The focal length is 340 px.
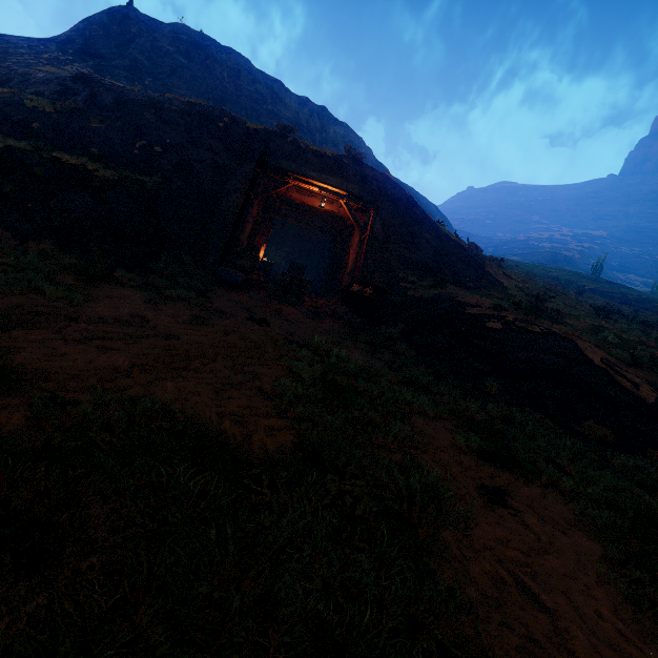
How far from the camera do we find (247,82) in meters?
37.6

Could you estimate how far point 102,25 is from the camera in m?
33.2

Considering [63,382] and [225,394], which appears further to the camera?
[225,394]

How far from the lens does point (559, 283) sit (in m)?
39.0

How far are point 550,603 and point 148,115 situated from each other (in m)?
21.6

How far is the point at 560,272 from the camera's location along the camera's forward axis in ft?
164

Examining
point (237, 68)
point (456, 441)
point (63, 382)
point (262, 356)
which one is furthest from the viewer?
point (237, 68)

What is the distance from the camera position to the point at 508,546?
2.78 meters

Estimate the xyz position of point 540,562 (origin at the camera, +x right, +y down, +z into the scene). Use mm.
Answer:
(1678, 1856, 2662)

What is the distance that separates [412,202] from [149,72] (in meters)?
30.8

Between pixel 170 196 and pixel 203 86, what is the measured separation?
2853 centimetres

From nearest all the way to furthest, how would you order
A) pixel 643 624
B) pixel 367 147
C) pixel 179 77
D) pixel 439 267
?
pixel 643 624 < pixel 439 267 < pixel 179 77 < pixel 367 147

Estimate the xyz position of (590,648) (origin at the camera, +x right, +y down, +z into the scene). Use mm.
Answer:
(1536, 1878, 1973)

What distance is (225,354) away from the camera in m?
5.46

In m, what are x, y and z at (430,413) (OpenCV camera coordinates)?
(1.68, 1.41, 5.60)

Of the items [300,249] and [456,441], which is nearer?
[456,441]

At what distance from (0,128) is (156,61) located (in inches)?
1109

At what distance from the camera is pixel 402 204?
17433mm

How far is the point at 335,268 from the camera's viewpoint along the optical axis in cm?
1813

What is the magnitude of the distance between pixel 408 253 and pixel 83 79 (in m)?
19.9

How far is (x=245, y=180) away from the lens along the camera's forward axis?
49.0ft

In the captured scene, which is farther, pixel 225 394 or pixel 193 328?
pixel 193 328

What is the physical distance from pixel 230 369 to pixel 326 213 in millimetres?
14824
